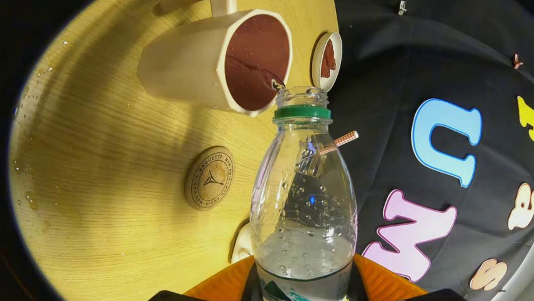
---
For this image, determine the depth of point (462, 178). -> 438mm.
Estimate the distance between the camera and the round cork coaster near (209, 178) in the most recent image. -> 260mm.
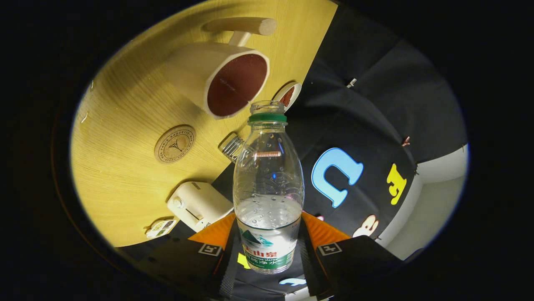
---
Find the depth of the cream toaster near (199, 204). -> 303mm.
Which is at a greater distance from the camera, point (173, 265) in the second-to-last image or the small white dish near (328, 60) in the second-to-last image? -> The small white dish near (328, 60) in the second-to-last image.
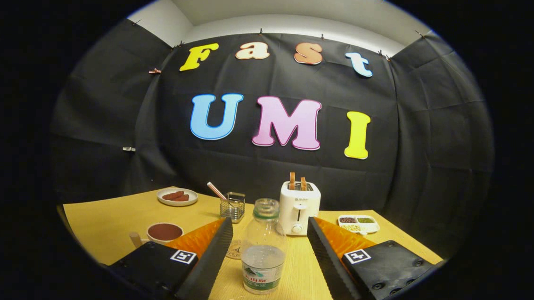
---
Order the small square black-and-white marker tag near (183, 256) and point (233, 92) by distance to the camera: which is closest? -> The small square black-and-white marker tag near (183, 256).
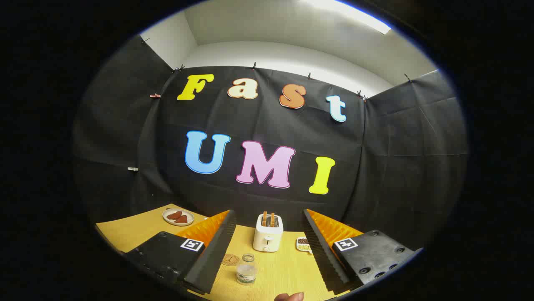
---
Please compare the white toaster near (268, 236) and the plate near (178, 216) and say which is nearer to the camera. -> The white toaster.
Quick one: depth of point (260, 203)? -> 825mm.
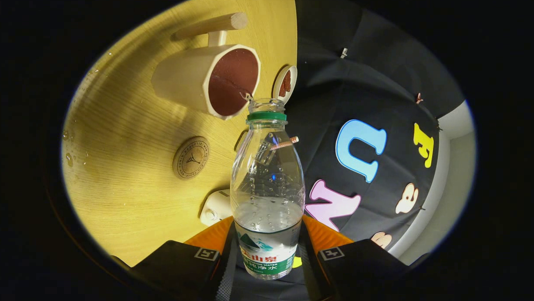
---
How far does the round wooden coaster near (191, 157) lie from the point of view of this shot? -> 240mm.
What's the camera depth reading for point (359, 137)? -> 616mm.
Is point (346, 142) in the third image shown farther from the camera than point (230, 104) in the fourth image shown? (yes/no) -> No.
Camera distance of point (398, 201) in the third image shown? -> 634mm.
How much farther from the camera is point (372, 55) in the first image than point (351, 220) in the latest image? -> 123mm.
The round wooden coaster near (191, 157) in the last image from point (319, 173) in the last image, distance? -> 547mm.
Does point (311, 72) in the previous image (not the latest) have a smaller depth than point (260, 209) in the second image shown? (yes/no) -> No.
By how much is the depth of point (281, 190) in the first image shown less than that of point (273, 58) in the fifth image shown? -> 310mm.
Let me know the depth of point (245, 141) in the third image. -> 777mm.
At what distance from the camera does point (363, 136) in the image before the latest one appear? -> 978mm.
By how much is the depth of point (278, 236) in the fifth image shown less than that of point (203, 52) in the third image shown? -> 812mm.
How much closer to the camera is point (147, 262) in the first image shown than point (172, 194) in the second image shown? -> 137mm.
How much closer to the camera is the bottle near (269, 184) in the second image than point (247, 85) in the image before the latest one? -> 828mm.
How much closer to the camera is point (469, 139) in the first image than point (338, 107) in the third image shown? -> 318mm.
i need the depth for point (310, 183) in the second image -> 658mm.
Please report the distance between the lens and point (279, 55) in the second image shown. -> 308mm.
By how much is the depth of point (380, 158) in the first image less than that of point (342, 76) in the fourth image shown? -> 481mm.
